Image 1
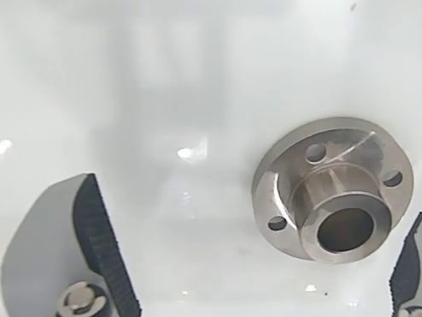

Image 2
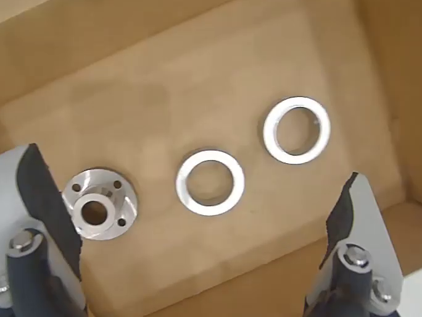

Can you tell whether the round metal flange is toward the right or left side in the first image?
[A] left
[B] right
B

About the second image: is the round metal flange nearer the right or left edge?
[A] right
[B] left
B

